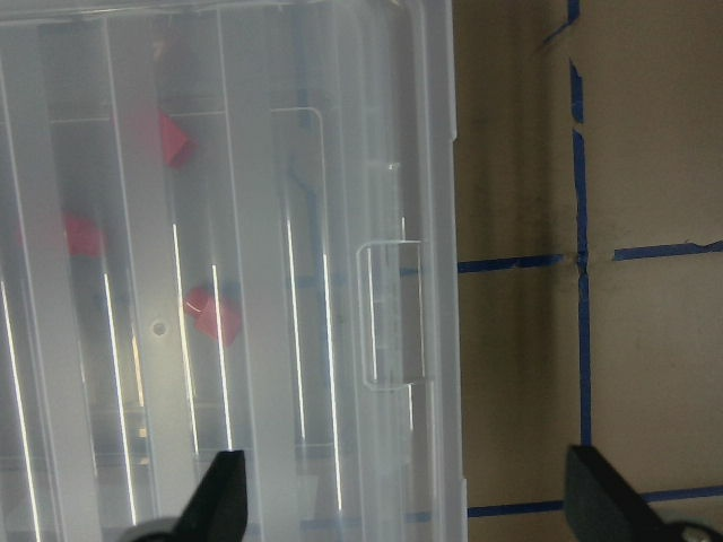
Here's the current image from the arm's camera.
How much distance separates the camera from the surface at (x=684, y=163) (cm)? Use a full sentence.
The surface at (x=684, y=163) has a depth from the camera of 46.7 cm.

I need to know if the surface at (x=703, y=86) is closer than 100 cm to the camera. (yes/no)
Yes.

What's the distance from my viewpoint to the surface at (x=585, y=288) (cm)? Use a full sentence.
In camera coordinates, the surface at (x=585, y=288) has a depth of 48.1 cm.

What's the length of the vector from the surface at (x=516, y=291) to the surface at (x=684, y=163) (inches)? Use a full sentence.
Measured point to point, the surface at (x=516, y=291) and the surface at (x=684, y=163) are 7.4 in apart.

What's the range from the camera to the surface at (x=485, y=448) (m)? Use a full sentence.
Along the camera's viewing axis, the surface at (x=485, y=448) is 0.500 m out.

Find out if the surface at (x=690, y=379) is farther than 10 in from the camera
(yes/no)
Yes.

